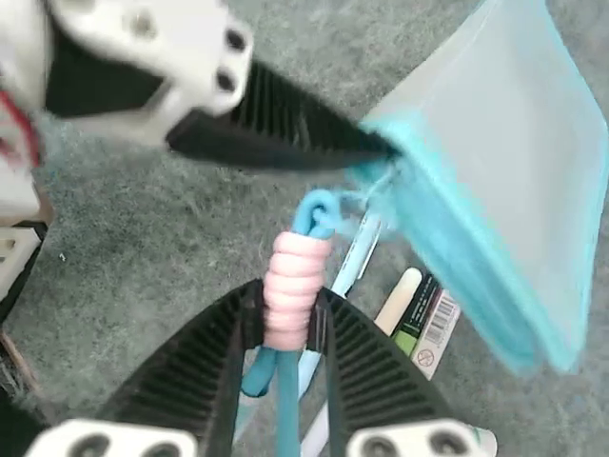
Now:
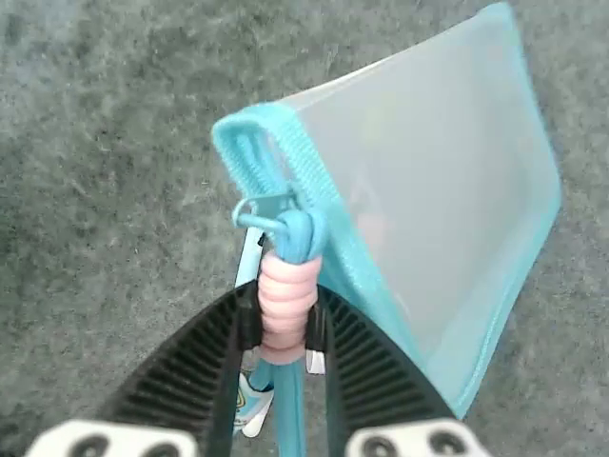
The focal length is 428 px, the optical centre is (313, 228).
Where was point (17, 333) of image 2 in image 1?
[101, 330]
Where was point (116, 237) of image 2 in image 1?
[214, 259]
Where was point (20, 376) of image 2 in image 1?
[94, 372]
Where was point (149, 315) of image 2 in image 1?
hidden
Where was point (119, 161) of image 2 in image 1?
[234, 190]
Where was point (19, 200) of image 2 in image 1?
[136, 207]
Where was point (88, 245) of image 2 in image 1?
[186, 261]
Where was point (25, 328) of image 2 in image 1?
[109, 327]
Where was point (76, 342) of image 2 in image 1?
[153, 350]
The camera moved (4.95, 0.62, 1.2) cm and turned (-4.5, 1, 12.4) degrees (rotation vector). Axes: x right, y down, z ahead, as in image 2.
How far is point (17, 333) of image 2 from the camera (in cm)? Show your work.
Same point in image 1: (101, 330)
Lens distortion: small
Corrected for the turn = (101, 330) rotated by (4.5, -1, -12.4) degrees = (119, 339)
Parallax in x = 119 - 17 = 102 px
Pixels from centre = 119 - 313 = -194 px
Depth = (focal length * move right - pixels from centre * move ahead) / parallax = (428 * 4.95 - (-194) * 1.2) / 102 = (2118.6 - (-232.8)) / 102 = 2351.4 / 102 = 23.1 cm
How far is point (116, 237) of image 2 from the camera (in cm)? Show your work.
Same point in image 1: (214, 259)
Lens distortion: small
Corrected for the turn = (214, 259) rotated by (4.5, -1, -12.4) degrees = (212, 247)
Parallax in x = 212 - 116 = 96 px
Pixels from centre = 212 - 313 = -101 px
Depth = (focal length * move right - pixels from centre * move ahead) / parallax = (428 * 4.95 - (-101) * 1.2) / 96 = (2118.6 - (-121.2)) / 96 = 2239.8 / 96 = 23.3 cm
